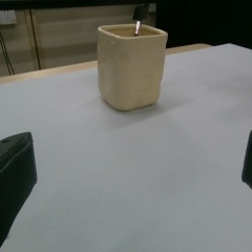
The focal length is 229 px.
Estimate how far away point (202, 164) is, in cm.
25.5
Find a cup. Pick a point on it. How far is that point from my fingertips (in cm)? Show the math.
Where the fingertips would meet: at (136, 141), depth ≈ 11.4 cm
Cup: at (132, 65), depth ≈ 29.9 cm
Forward = object depth − fingertip depth = 29.9 − 11.4 = 18.5 cm
Right of the fingertips ≈ 1.1 cm
Down from the fingertips ≈ -8.7 cm
Total distance = √(forward² + right² + down²) = √(18.5² + 1.1² + (-8.7)²) = 20.5 cm
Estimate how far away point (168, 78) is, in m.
0.461
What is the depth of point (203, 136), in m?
0.298
